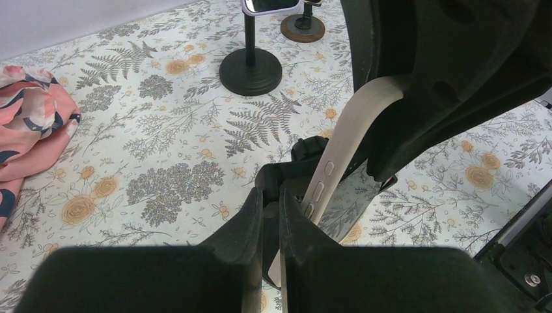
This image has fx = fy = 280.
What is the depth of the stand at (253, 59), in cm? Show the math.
Physical size ~ 9.6 cm
Edges: (235, 51), (282, 72)
Apparent size = sqrt((282 - 235)**2 + (72 - 51)**2) = 51 px
Depth = focal length * physical size / apparent size = 280 * 9.6 / 51 = 52.7 cm
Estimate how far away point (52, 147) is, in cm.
38.9
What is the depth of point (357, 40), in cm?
10.0
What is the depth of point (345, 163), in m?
0.107
